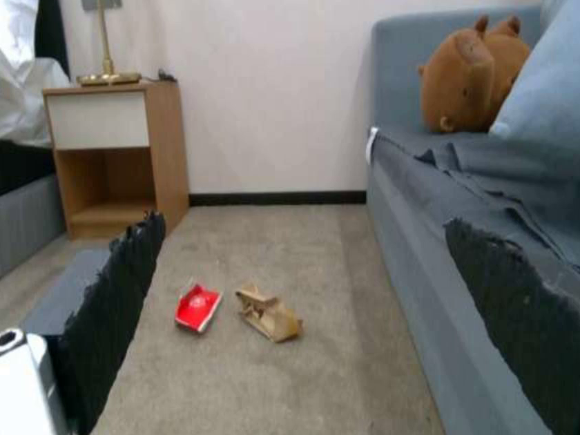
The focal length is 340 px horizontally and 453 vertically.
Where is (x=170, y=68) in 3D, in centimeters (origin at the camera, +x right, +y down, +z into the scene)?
(-53.1, -49.4, 146.5)

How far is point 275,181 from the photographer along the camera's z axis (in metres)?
1.530

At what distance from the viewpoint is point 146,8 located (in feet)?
4.667

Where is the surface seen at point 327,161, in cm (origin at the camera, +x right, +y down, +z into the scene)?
(16.3, -18.3, 150.0)

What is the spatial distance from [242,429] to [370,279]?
546 millimetres

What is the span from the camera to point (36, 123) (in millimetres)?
1162

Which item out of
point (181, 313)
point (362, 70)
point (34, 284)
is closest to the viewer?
point (181, 313)

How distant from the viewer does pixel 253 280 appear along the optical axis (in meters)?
1.013

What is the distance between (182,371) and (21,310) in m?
0.556

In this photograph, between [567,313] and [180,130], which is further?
[180,130]

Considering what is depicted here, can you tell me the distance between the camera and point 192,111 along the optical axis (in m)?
1.494

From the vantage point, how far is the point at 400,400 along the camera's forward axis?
643 millimetres

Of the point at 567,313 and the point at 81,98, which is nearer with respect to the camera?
the point at 567,313

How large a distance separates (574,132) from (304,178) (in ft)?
3.830

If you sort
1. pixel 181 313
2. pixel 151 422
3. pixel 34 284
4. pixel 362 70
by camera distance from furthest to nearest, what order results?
pixel 362 70 > pixel 34 284 > pixel 181 313 > pixel 151 422

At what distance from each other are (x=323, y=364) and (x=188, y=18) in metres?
1.223

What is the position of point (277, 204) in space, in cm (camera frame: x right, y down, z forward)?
(-5.9, -4.3, 155.6)

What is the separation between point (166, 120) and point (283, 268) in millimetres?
677

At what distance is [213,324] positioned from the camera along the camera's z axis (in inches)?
33.09

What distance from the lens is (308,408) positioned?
0.630 metres

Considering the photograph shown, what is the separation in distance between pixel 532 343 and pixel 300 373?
2.154ft

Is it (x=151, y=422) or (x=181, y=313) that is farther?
(x=181, y=313)

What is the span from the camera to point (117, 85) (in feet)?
3.819
